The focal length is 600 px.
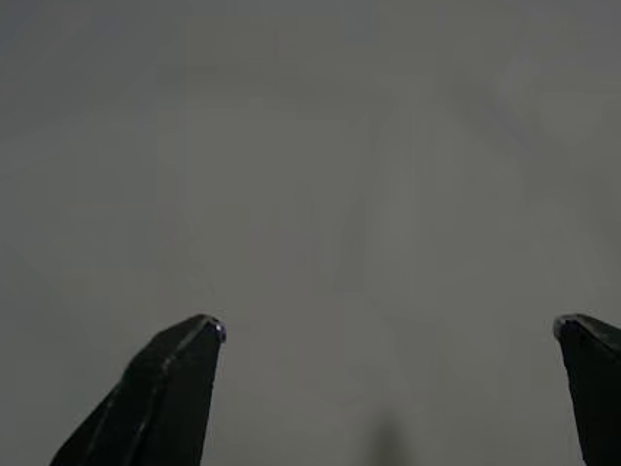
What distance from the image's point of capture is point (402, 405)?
17.1 cm

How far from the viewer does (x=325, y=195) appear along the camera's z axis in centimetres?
23.1

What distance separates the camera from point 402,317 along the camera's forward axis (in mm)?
190

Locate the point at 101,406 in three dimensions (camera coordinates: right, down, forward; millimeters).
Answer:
(-28, 24, 81)

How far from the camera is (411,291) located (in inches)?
7.77

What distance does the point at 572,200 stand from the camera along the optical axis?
0.229 m

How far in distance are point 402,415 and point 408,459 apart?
1.3 cm

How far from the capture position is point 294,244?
0.214m

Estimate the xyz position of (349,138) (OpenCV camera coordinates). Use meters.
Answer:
(0.017, -0.040, 0.254)

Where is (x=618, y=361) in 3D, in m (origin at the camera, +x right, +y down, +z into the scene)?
(0.045, 0.019, 0.082)

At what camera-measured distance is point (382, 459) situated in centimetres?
16.3

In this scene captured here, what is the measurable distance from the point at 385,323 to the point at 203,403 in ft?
0.329

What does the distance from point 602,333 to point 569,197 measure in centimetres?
15.0

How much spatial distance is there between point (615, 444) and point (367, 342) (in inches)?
4.22

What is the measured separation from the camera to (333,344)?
18.4 cm

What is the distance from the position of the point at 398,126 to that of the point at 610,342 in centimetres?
18.2

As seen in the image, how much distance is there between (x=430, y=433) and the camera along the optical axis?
0.165 meters
